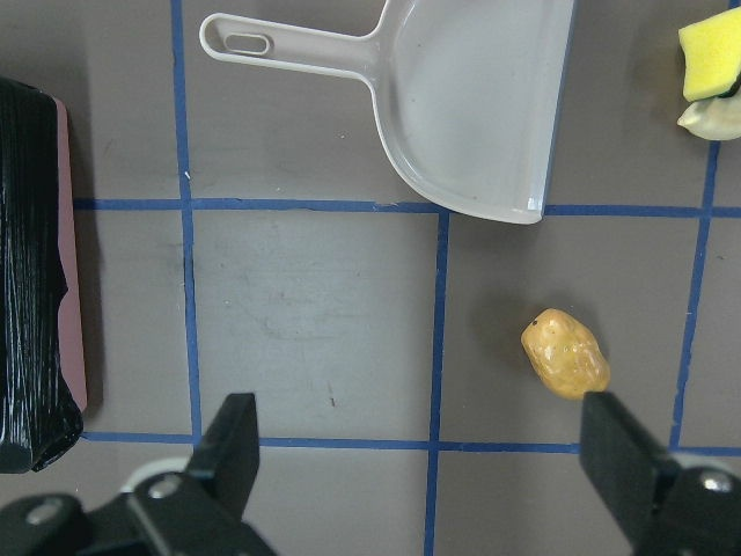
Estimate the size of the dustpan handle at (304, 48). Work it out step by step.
Actual span ≈ 14.3 cm
Edges: (199, 33), (375, 59)
Span in pixels = √((375 - 199)² + (59 - 33)²) = 178 px
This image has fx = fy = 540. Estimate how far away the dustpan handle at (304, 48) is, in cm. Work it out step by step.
Distance from the camera = focal length · actual span / span in pixels = 540 · 14.3 / 178 = 43.4 cm
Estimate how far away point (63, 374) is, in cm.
48.4
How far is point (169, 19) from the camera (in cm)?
47.3
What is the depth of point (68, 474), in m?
0.557
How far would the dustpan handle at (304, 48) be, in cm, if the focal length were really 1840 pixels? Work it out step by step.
Distance from the camera = focal length · actual span / span in pixels = 1840 · 14.3 / 178 = 147.8 cm
